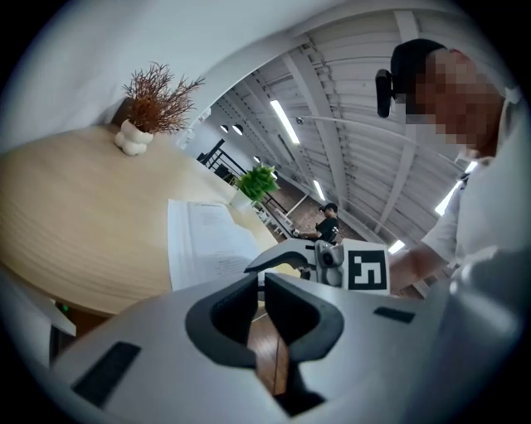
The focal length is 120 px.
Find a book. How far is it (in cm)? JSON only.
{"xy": [209, 248], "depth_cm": 23.7}
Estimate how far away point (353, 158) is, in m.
2.397
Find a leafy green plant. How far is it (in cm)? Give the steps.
Pixel: (257, 183)
Opposite edges: (243, 191), (272, 174)
Span in pixels = √((272 - 243)² + (191 - 174)²) = 34 px
Physical span ≈ 16.8 cm
Depth = focal length × physical span / span in pixels = 120 × 16.8 / 34 = 59.3 cm
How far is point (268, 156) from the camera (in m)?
4.899
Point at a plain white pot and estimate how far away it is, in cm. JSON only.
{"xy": [241, 202], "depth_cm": 65.2}
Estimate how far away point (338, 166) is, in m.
2.784
